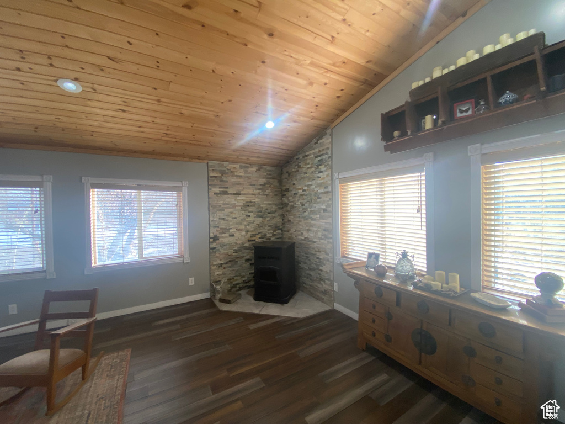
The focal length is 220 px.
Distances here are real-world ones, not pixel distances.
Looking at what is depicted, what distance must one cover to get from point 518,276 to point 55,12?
3841 mm

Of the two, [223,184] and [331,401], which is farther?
[223,184]

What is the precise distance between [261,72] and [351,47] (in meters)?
0.88

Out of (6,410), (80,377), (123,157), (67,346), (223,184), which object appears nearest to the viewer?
(6,410)

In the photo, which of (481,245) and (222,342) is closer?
(481,245)

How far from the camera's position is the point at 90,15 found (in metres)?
1.57

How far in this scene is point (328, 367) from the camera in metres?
2.11

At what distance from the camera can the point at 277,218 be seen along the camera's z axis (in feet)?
14.8

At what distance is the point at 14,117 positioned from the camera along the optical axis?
2.30m

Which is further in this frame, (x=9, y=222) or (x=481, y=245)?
(x=9, y=222)

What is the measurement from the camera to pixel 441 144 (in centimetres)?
206

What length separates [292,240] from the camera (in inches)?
165

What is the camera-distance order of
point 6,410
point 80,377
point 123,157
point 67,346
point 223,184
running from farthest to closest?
point 223,184, point 123,157, point 67,346, point 80,377, point 6,410

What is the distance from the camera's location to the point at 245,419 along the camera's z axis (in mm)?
1593

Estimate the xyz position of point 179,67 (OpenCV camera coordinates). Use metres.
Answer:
(-0.95, -1.34, 2.05)

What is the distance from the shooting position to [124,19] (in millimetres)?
1626

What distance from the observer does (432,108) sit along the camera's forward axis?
6.77 feet

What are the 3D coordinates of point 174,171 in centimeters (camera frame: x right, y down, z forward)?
(-174, -64, 355)

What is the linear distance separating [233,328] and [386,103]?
3.30 metres

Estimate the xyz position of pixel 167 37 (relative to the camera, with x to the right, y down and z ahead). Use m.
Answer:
(-0.93, -1.41, 1.79)

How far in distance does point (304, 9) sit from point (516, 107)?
1.62 metres

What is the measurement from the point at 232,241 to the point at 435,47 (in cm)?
374

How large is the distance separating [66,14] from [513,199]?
11.5ft
